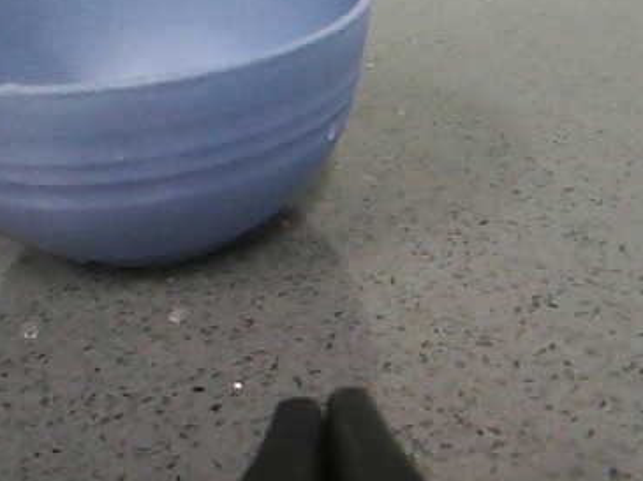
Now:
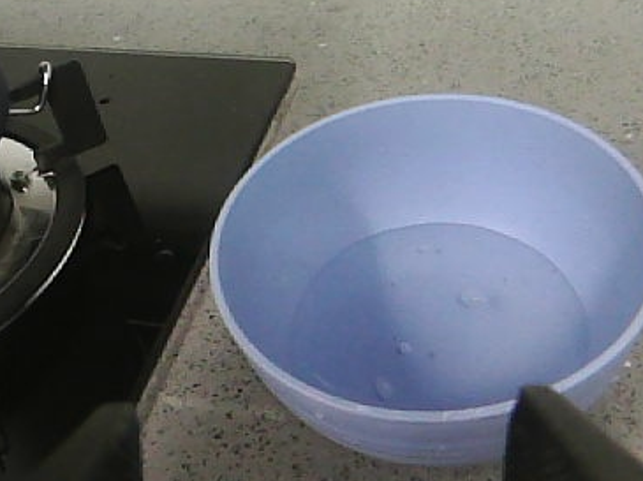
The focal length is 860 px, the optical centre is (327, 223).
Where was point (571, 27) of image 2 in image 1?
hidden
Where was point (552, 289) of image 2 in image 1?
hidden
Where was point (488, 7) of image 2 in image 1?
hidden
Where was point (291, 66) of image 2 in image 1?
hidden
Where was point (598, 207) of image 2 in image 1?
[315, 17]
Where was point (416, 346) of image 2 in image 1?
hidden
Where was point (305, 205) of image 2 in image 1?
[4, 54]
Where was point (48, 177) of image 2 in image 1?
out of view
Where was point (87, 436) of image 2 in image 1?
on the gripper
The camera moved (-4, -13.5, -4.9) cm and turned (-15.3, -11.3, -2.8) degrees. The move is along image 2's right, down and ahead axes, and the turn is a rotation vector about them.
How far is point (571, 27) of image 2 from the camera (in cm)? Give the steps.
Same point in image 1: hidden, so can't triangulate
Depth by eye ≈ 47.9 cm
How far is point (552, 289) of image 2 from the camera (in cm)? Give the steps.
Same point in image 1: hidden, so can't triangulate
Depth by eye ≈ 32.3 cm
